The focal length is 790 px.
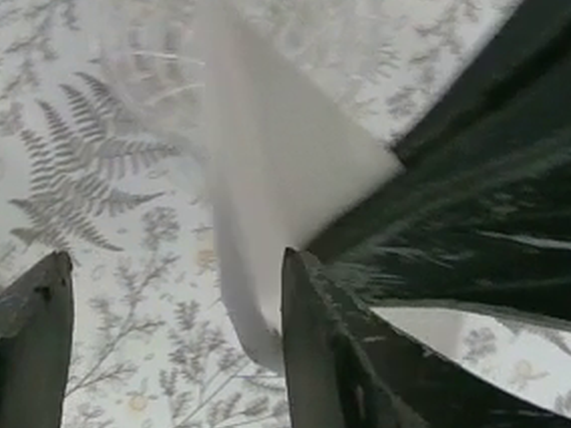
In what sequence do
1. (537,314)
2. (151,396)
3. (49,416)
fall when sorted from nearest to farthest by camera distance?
(49,416) < (537,314) < (151,396)

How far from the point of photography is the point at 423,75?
1.648ft

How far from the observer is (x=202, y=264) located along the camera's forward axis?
0.485 metres

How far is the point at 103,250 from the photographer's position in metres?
0.482

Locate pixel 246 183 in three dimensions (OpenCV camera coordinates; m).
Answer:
(-0.007, -0.006, 0.145)

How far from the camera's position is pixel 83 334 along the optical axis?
47.7 centimetres

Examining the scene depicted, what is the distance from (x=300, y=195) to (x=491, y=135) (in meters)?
0.036

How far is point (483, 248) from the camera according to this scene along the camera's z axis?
0.467 feet

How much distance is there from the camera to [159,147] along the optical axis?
0.491 metres

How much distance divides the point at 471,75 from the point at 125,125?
0.381 meters

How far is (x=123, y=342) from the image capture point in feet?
1.567

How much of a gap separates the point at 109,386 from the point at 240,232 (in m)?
0.352

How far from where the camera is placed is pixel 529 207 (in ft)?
0.439

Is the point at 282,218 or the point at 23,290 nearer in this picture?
the point at 23,290

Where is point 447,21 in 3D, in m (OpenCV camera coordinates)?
(0.101, -0.122, 0.506)

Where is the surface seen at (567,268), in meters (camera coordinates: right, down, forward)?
(0.048, 0.009, 0.144)

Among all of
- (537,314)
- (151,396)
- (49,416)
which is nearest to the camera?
(49,416)

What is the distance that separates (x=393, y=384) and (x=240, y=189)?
0.065 metres

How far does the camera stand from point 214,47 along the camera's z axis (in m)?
0.130

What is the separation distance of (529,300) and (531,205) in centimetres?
2.3

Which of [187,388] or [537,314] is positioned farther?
[187,388]

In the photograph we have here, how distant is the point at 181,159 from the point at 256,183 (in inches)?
13.83
